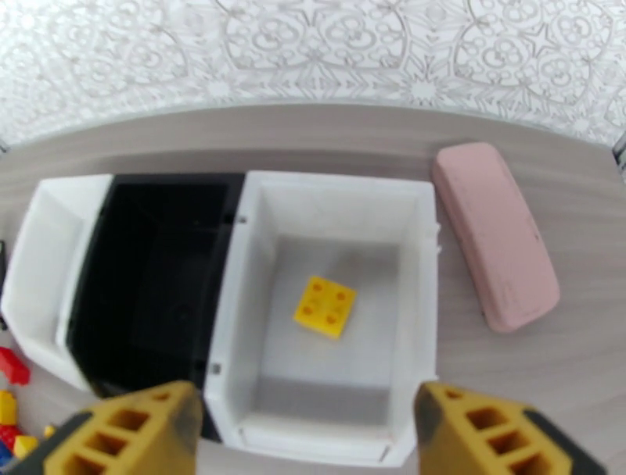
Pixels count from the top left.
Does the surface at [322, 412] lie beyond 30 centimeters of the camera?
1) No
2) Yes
1
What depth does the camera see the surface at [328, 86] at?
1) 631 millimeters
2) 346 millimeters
2
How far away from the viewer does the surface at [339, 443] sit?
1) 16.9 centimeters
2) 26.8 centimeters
1
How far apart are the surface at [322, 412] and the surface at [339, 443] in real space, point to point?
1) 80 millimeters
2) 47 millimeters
2
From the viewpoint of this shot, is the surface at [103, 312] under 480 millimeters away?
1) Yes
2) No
1
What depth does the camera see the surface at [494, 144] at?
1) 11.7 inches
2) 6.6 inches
1
